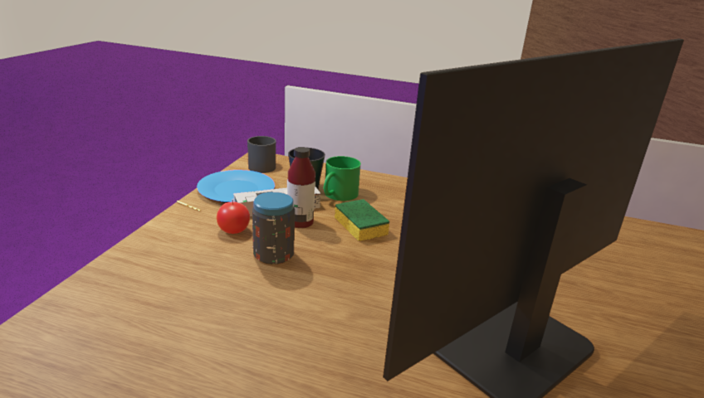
<question>how far between the plate at (233, 184) and the monitor at (516, 206)
Tell me briefly.</question>
<answer>31.0 inches or so.</answer>
<question>For this photo, is the mug at (261, 154) or the bottle at (302, 187) closer to the camera? Answer in a sentence.</question>
<answer>That would be the bottle.</answer>
<question>Could you figure out which of the monitor at (516, 206) and the plate at (233, 184) is farther away? Tell me briefly.</question>
<answer>Probably the plate.</answer>
<question>Between the mug at (261, 154) and the bottle at (302, 187), what's the distance? Tell me briefly.</question>
<answer>approx 11.9 inches</answer>
<question>Does the camera see the spot at pixel (440, 356) at a greater distance than the spot at pixel (424, 102)?</question>
<answer>Yes.</answer>
<question>Give me the range from the camera to the spot at pixel (43, 372). Answer in a sentence.</question>
<answer>The camera is 27.0 inches from the spot at pixel (43, 372).</answer>
